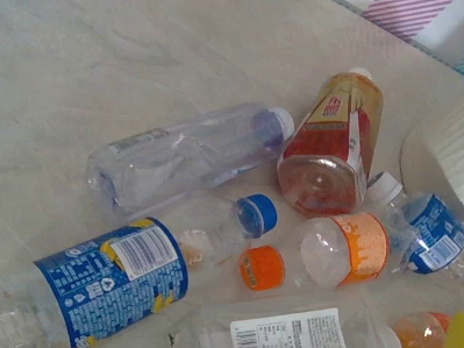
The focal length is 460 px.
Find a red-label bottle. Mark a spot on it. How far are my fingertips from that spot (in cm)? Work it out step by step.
Where the fingertips would meet: pixel (215, 338), depth ≈ 9.3 cm
Red-label bottle: pixel (335, 134), depth ≈ 37.0 cm
Forward = object depth - fingertip depth = 37.0 - 9.3 = 27.7 cm
Right of the fingertips ≈ 9.9 cm
Down from the fingertips ≈ -6.0 cm
Straight-line distance = √(forward² + right² + down²) = √(27.7² + 9.9² + (-6.0)²) = 30.0 cm
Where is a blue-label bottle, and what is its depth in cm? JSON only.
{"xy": [108, 275], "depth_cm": 24.7}
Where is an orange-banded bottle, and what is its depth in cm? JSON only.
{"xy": [347, 249], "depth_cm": 33.5}
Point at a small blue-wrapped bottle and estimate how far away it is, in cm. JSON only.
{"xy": [434, 235], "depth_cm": 38.5}
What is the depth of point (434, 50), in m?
0.672
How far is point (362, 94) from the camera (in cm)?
41.7
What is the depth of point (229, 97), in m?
0.439
